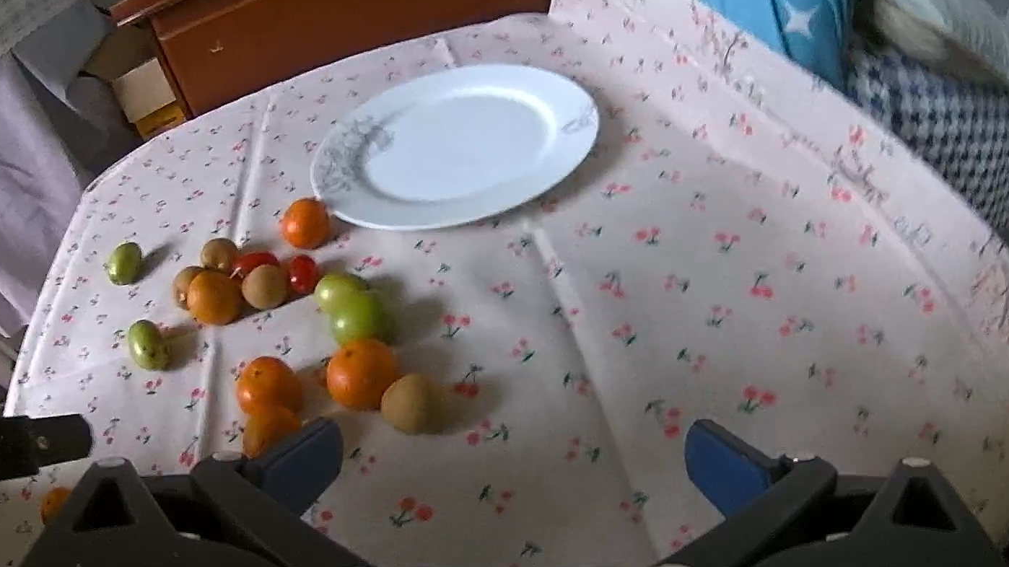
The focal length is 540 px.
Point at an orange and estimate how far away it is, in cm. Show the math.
Location: (359, 374)
Edge pixels: (340, 404), (381, 342)
Size in pixels = √((381 − 340)² + (404 − 342)²) = 74 px
True size ≈ 3.3 cm
Distance from the camera = focal length × true size / size in pixels = 540 × 3.3 / 74 = 24.1 cm
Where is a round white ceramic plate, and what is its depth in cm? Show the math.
Location: (458, 146)
Edge pixels: (312, 184), (597, 110)
Size in pixels = √((597 − 312)² + (184 − 110)²) = 294 px
True size ≈ 20.2 cm
Distance from the camera = focal length × true size / size in pixels = 540 × 20.2 / 294 = 37.1 cm
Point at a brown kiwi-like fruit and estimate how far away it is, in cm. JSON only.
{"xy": [266, 286], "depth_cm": 28.2}
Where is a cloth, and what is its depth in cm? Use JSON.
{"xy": [751, 260], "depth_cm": 26.4}
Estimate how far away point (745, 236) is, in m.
0.275
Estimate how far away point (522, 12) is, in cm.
51.1
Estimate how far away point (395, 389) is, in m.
0.216
